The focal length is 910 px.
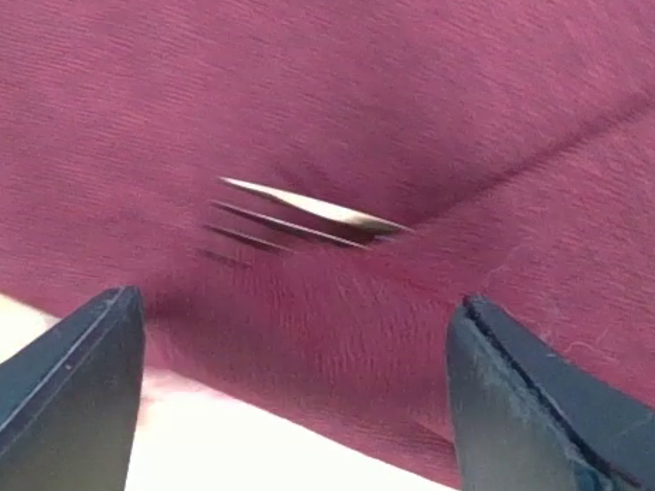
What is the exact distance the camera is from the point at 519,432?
100 millimetres

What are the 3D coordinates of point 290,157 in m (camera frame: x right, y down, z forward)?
(-0.009, -0.020, 0.209)

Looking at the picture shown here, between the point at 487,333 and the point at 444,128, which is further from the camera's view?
the point at 444,128

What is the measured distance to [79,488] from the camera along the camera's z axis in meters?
0.11

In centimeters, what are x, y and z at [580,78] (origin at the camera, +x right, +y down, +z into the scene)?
(5.4, -3.6, 19.7)

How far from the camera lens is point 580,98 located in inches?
7.76

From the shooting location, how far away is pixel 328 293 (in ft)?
0.68

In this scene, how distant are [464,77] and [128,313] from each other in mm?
98

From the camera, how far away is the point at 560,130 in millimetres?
198

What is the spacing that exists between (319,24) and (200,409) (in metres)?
0.09

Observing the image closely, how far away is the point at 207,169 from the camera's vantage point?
21.2cm

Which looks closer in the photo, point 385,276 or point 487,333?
point 487,333

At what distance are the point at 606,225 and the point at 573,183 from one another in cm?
1.1

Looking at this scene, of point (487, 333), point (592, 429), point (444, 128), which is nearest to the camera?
point (592, 429)

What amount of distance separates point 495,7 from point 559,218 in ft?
0.16

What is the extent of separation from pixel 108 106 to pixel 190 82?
2.1 cm

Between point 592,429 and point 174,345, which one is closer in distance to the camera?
point 592,429

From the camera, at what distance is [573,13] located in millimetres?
197

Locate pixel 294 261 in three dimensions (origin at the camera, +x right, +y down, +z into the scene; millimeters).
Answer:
(-8, 3, 208)

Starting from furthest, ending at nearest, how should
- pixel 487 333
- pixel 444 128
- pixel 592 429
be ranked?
pixel 444 128 → pixel 487 333 → pixel 592 429

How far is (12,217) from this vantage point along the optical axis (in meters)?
0.22

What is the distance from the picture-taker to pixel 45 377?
106 mm

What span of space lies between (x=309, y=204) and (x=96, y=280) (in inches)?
2.17
